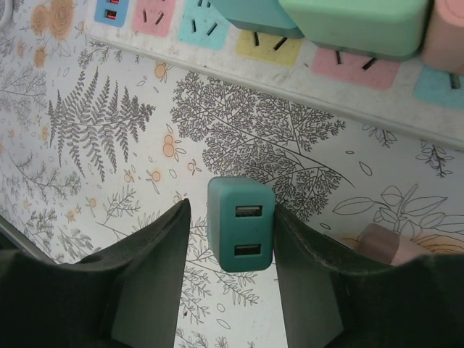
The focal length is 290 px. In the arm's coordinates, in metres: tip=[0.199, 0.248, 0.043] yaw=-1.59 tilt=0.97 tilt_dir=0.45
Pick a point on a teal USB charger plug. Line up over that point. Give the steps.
Teal USB charger plug: at (240, 224)
Going straight down, the gripper lands at: (230, 209)
Gap right in the image ≈ 0.015 m
Gap up in the image ≈ -0.003 m
Image right, in the arm's axes = (cos(yaw), sin(yaw)) = (cos(-1.59), sin(-1.59)) = (-0.019, -1.000)
Image up, in the arm's axes = (-sin(yaw), cos(yaw)) = (1.000, -0.019)
Move = gap right × image right + gap up × image up = 0.015 × (-0.019, -1.000) + (-0.003) × (1.000, -0.019) = (-0.003, -0.015) m
Goal = tip + move = (0.199, 0.248) + (-0.003, -0.015) = (0.196, 0.233) m
Distance to move = √((-0.003)² + (-0.015)²) = 0.015 m
Lined up already (within 0.02 m)? 0.015 < 0.02, so yes
